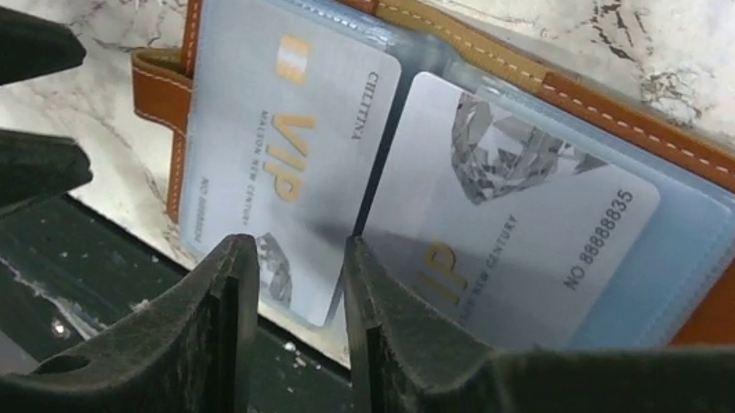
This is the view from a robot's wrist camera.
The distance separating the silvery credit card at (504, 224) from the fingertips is 5.0 cm.
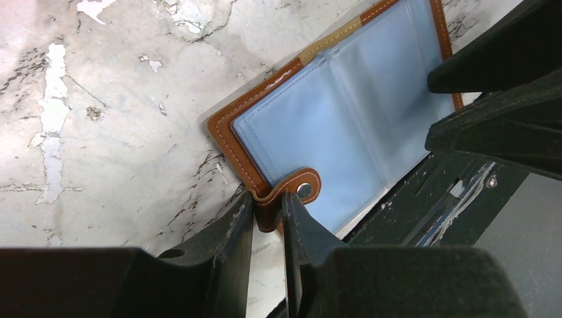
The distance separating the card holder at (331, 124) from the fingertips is 5.5 cm.
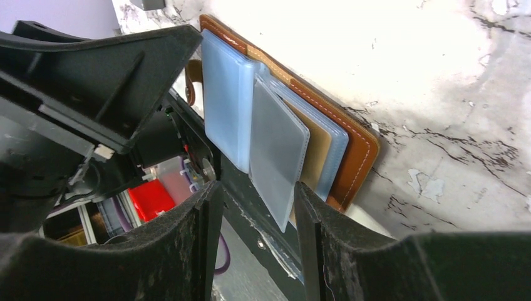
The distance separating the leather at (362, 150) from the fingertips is 5.8 cm.
